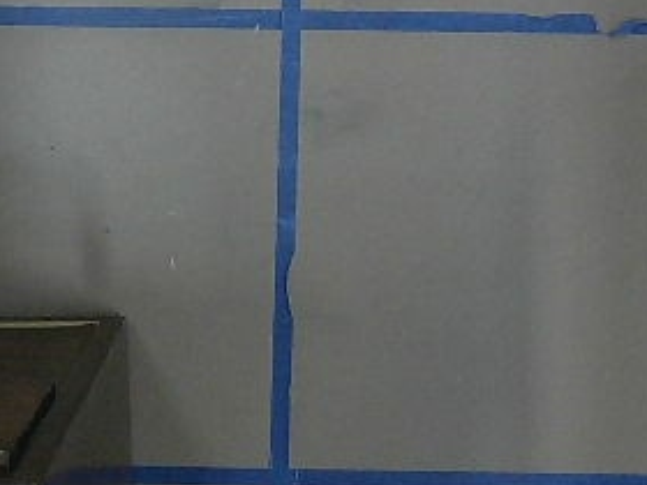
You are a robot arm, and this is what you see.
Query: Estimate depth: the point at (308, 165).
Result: 54.8 centimeters
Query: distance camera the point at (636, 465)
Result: 58.7 centimeters
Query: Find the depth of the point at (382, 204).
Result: 55.4 centimeters
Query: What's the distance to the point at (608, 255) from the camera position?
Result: 56.6 centimeters
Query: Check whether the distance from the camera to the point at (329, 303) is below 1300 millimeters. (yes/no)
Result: yes
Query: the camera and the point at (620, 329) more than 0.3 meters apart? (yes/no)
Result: yes
